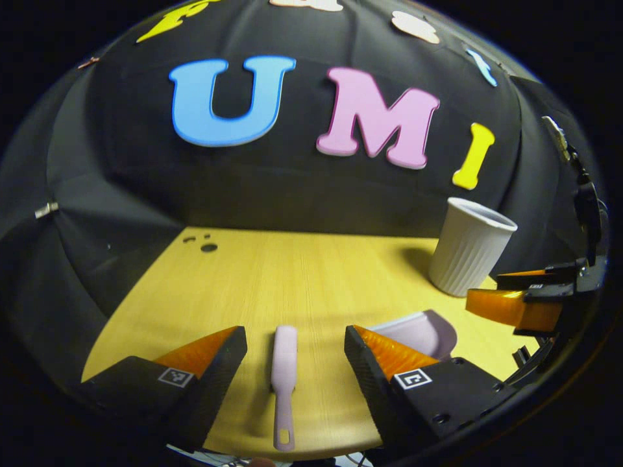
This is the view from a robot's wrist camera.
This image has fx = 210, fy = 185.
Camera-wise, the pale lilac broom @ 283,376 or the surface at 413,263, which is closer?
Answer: the pale lilac broom @ 283,376
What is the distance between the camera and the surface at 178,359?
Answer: 7.7 cm
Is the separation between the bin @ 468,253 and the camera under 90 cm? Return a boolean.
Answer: true
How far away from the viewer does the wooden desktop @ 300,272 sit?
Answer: 52.2 cm
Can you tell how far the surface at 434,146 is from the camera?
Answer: 51.2 cm
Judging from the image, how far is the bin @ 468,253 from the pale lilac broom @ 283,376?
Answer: 48.5 cm
